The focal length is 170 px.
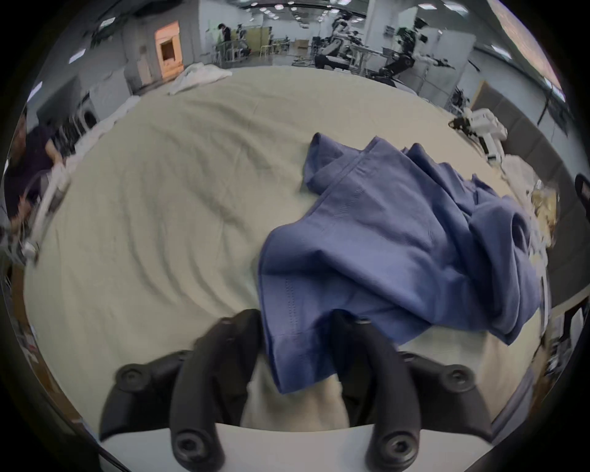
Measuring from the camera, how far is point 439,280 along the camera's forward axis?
0.141m

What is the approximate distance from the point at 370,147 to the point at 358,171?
5.4 cm

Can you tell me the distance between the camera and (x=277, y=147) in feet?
0.589

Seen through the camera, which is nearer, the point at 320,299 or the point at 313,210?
the point at 320,299

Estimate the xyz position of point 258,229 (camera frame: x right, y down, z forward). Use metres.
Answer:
(-0.029, -0.006, 0.132)

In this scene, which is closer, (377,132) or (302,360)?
(302,360)

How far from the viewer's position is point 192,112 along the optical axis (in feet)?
0.778

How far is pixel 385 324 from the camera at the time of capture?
5.27 inches

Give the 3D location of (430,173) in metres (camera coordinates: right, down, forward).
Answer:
(0.193, -0.091, 0.190)

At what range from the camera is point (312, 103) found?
259 millimetres

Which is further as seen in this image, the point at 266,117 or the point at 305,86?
the point at 305,86

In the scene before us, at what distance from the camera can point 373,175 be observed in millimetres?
185

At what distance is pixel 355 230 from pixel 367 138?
148 millimetres

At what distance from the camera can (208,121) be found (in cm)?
21.1

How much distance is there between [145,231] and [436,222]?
1.038ft

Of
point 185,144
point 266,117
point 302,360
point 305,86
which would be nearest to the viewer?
point 302,360

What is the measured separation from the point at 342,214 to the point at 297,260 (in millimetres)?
68

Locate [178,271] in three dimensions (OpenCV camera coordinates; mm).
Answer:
(-91, 27, 114)

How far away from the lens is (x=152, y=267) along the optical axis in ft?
0.370

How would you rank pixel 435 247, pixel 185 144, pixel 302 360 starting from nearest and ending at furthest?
pixel 302 360, pixel 435 247, pixel 185 144

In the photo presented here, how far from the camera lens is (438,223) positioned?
16.9 cm

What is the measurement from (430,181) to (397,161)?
5.5 centimetres

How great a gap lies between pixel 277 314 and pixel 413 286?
0.131 meters
